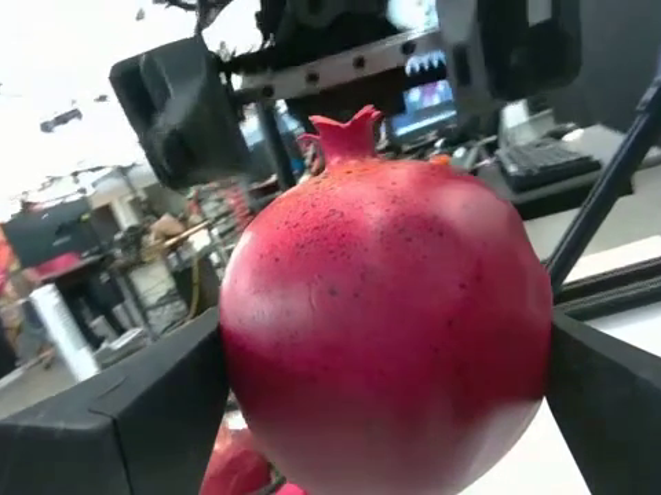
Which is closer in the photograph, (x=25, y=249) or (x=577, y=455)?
(x=577, y=455)

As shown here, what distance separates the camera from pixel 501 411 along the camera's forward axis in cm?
8.2

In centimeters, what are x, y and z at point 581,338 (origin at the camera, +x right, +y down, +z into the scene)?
(4.9, 1.8, 8.5)

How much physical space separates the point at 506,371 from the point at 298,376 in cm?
3.8

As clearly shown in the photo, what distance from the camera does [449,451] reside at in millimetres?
80

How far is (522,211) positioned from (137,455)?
2.806ft

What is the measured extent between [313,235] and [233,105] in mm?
120

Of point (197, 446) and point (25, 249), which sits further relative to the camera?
point (25, 249)

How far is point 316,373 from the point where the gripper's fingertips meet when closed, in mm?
34

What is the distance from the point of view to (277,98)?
18.4 cm

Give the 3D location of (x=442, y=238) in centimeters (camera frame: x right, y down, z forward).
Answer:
(2.0, -0.2, 7.9)

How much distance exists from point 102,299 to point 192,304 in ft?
2.428

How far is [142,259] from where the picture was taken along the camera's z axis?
13.421 feet

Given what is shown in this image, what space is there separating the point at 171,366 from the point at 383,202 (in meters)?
0.047

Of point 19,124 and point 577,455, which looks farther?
point 19,124

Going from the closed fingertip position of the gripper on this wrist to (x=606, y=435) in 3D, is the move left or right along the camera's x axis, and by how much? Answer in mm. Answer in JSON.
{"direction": "right", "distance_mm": 36}

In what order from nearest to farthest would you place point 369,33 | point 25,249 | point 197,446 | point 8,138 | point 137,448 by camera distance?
point 137,448 → point 197,446 → point 369,33 → point 25,249 → point 8,138

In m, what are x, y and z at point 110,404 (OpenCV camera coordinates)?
(-0.030, 0.022, 0.062)

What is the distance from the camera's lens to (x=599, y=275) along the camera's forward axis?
0.510 m

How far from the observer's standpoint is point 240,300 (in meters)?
0.088

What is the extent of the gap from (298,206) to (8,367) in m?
5.377

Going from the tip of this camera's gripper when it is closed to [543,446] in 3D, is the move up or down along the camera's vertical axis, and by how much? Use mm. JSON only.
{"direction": "down", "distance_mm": 131}

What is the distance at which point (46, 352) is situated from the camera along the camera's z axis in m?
4.382

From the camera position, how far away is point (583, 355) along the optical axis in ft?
0.274

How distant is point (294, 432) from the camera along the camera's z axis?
0.084 metres

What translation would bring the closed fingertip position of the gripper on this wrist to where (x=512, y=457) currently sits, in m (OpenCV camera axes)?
(0.125, 0.140, 0.222)

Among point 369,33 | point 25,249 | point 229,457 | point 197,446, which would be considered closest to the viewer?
point 197,446
